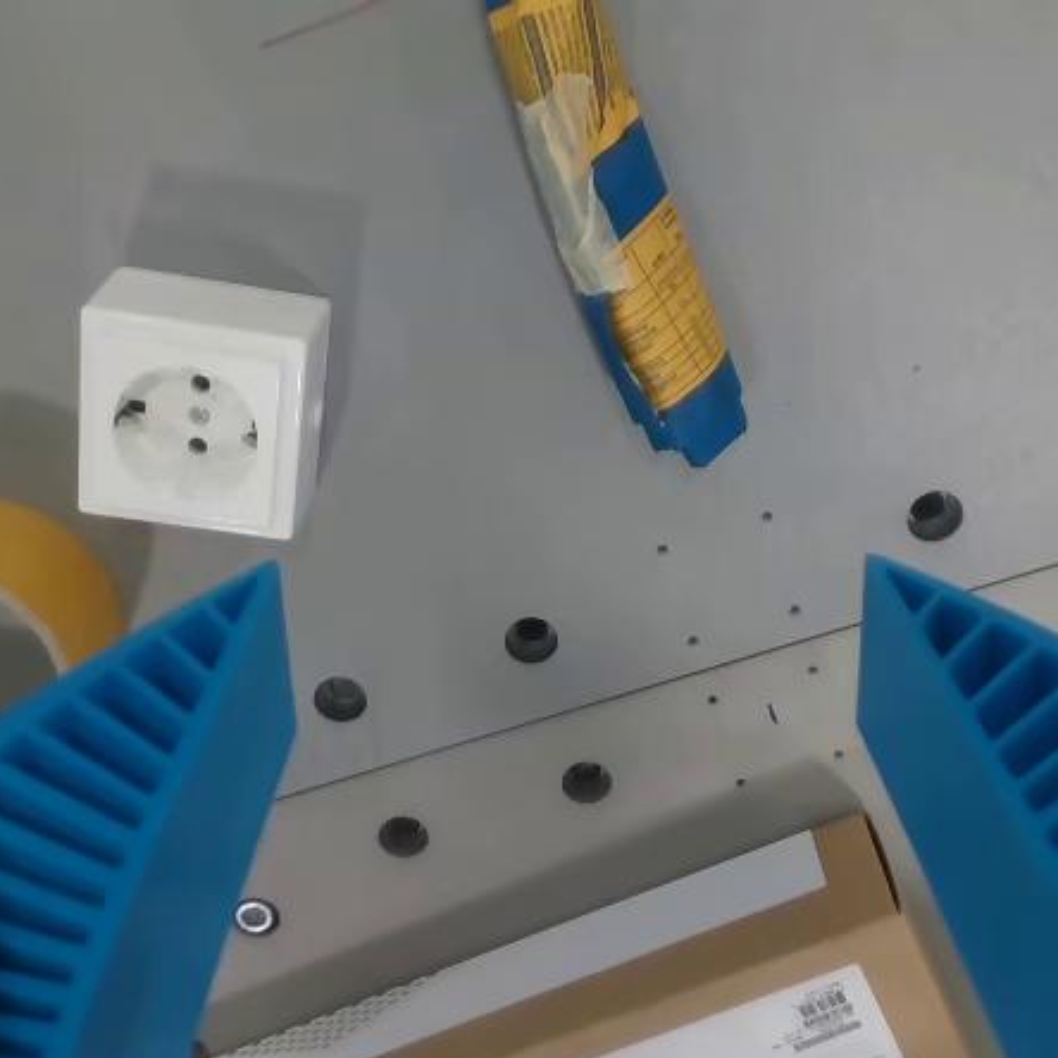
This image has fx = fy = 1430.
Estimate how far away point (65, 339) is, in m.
0.45
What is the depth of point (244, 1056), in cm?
55.7
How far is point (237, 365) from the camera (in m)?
0.40
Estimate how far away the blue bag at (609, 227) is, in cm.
43.7
